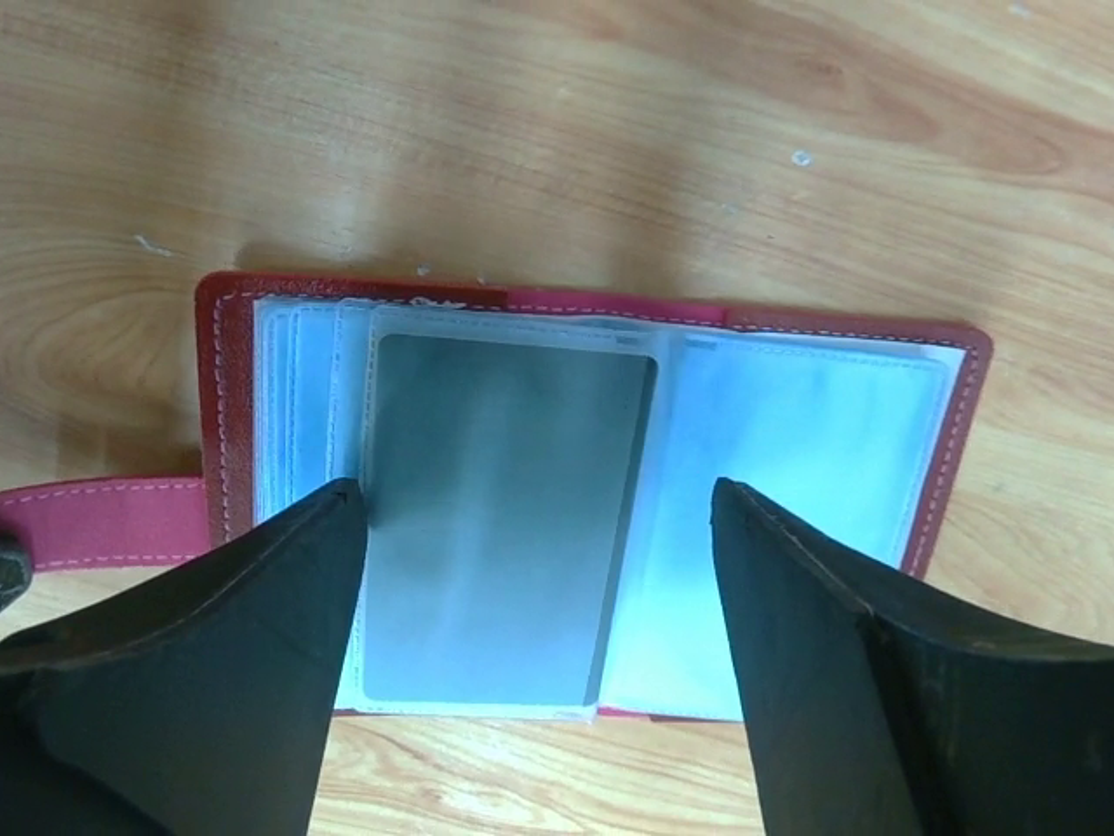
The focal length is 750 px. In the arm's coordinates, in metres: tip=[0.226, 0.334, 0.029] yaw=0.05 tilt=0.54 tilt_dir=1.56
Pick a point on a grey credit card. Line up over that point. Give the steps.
Grey credit card: at (505, 505)
Where the gripper would land: (509, 496)
Gap right in the picture: about -0.001 m
Gap up in the picture: about -0.002 m
Picture right, in the arm's axes = (cos(yaw), sin(yaw)) = (cos(0.05), sin(0.05)) = (0.999, 0.050)
Picture up, in the arm's axes = (-sin(yaw), cos(yaw)) = (-0.050, 0.999)
Move = gap right * picture right + gap up * picture up = -0.001 * (0.999, 0.050) + (-0.002) * (-0.050, 0.999) = (-0.001, -0.002) m
New position = tip + move = (0.226, 0.334) + (-0.001, -0.002) = (0.225, 0.332) m
Distance to move = sqrt((-0.001)^2 + (-0.002)^2) = 0.002 m
Lined up to begin with (within 0.02 m)? 0.002 < 0.02, so yes
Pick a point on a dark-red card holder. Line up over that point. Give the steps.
Dark-red card holder: at (227, 377)
Where the gripper would land: (509, 496)
Gap right in the picture: about -0.054 m
Gap up in the picture: about 0.027 m
Picture right, in the arm's axes = (cos(yaw), sin(yaw)) = (cos(0.05), sin(0.05)) = (0.999, 0.050)
Picture up, in the arm's axes = (-sin(yaw), cos(yaw)) = (-0.050, 0.999)
Move = gap right * picture right + gap up * picture up = -0.054 * (0.999, 0.050) + 0.027 * (-0.050, 0.999) = (-0.055, 0.024) m
New position = tip + move = (0.226, 0.334) + (-0.055, 0.024) = (0.171, 0.358) m
Distance to move = sqrt((-0.055)^2 + 0.024^2) = 0.060 m
Lined up to begin with (within 0.02 m)? 0.060 >= 0.02, so no
